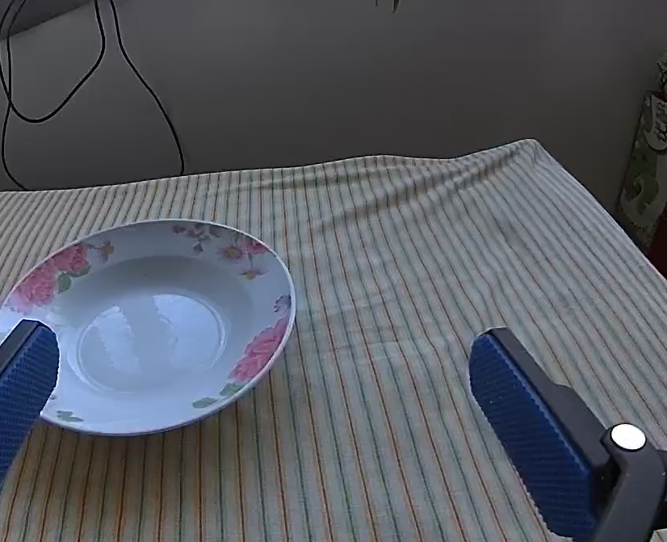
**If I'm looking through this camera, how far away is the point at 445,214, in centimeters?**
39.3

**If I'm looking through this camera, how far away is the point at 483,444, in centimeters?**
23.4

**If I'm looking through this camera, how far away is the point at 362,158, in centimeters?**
45.4

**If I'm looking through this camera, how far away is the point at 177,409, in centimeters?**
22.5

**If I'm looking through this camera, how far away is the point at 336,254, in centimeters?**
35.6

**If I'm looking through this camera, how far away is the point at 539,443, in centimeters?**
8.1

